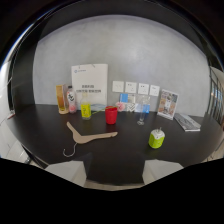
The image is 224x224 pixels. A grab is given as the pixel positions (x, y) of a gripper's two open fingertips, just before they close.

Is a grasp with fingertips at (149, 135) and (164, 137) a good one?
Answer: Yes

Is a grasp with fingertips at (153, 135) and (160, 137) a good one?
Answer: No

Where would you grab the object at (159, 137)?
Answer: [[148, 133], [165, 139]]

